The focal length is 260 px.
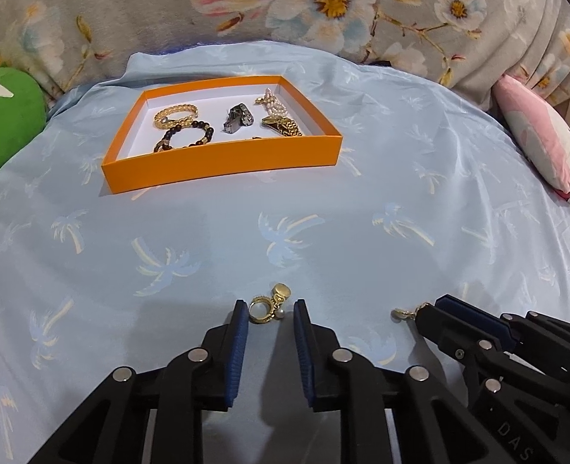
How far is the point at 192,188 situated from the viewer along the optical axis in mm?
191

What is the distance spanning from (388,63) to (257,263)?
22.75 inches

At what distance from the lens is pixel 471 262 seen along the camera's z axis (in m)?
0.164

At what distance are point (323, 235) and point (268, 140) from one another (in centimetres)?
8.6

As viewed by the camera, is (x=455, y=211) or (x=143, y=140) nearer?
(x=455, y=211)

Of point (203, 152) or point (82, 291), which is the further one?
point (203, 152)

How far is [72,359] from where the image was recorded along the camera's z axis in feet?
0.294

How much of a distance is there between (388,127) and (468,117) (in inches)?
13.67

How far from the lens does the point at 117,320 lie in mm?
112

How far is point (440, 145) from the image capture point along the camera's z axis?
285 millimetres

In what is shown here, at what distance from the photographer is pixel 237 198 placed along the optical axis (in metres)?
0.187

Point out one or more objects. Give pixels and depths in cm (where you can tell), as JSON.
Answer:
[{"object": "orange tray", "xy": [225, 168], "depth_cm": 20.0}, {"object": "pink pillow", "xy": [538, 137]}, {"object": "floral blanket", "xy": [311, 9]}]

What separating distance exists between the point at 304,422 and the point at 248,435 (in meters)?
0.026

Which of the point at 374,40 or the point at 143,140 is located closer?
the point at 143,140

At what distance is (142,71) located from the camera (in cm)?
31.8

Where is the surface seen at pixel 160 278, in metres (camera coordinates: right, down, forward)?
(-0.073, 0.027, 0.135)

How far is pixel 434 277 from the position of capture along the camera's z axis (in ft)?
0.500

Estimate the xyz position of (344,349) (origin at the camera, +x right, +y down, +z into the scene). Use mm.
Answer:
(21, 40, 80)
